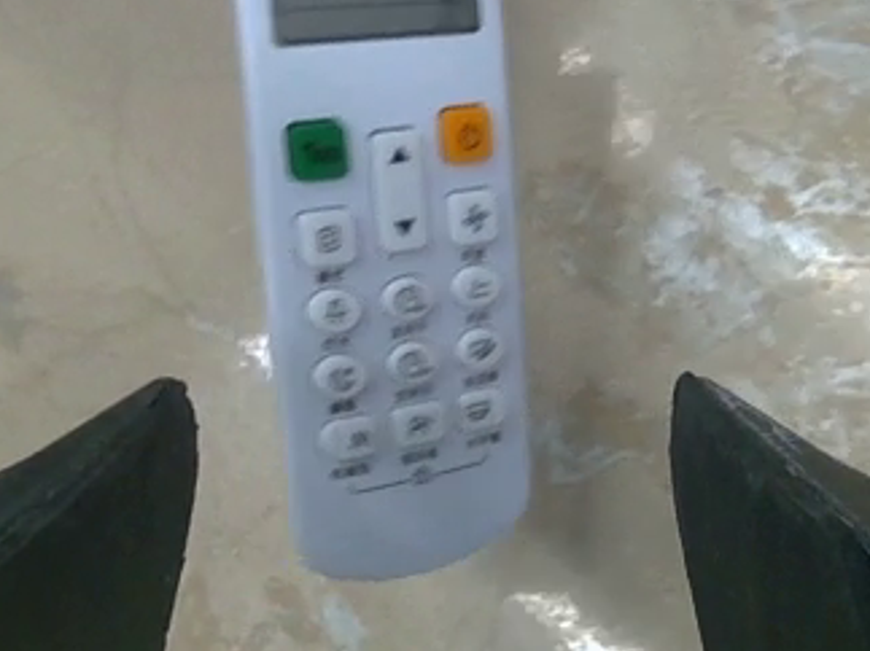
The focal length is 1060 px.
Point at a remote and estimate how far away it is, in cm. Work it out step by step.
Pixel: (373, 55)
Endpoints: (249, 147), (507, 129)
Apparent span = sqrt((507 - 249)**2 + (147 - 129)**2) = 259 px
Physical span ~ 4.4 cm
Depth = focal length * physical span / apparent span = 1060 * 4.4 / 259 = 18.0 cm
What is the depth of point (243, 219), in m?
0.275
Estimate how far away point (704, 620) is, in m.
0.129
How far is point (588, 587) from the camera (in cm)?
23.8
